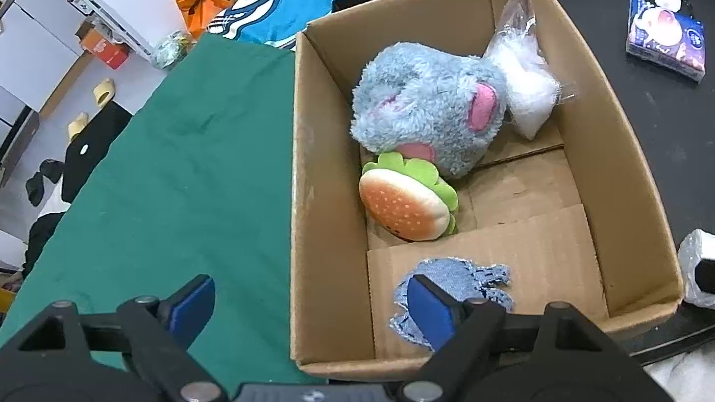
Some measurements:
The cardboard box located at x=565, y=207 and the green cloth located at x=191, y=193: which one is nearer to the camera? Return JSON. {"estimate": "cardboard box"}
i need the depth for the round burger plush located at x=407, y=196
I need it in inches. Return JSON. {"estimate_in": 8.1}
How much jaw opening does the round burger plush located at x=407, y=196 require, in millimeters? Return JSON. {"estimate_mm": 59}
